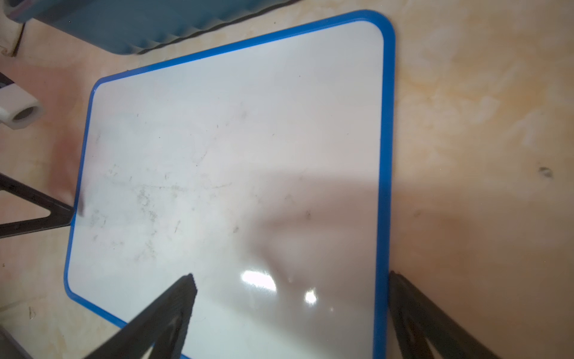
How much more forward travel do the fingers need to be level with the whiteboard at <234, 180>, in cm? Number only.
6.3

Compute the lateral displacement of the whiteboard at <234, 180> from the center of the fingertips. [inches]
left by 1.5

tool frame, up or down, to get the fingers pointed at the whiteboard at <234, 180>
up

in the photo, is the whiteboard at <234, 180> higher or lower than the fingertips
higher

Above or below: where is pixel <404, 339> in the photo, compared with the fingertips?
below

